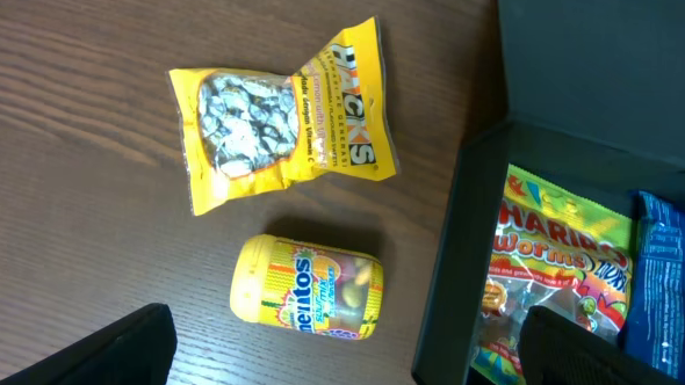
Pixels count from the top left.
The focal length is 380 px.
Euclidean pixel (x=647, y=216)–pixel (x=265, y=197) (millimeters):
288
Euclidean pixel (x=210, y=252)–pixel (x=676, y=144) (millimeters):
324
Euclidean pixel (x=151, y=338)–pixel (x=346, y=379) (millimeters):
226
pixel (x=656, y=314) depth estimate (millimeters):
263
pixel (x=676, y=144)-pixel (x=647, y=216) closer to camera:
pixel (x=676, y=144)
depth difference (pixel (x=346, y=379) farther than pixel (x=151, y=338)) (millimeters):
194
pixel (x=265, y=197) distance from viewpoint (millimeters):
291
